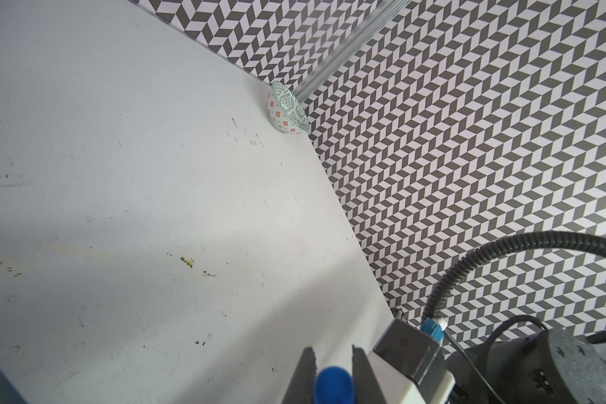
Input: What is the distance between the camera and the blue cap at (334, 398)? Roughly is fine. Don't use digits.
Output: Seven centimetres
